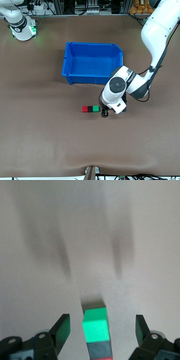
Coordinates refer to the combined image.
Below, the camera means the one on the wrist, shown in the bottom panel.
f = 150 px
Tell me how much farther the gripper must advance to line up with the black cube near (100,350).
0.8 inches
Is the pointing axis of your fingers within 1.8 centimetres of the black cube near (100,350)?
no
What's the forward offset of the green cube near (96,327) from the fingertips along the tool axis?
0.6 inches
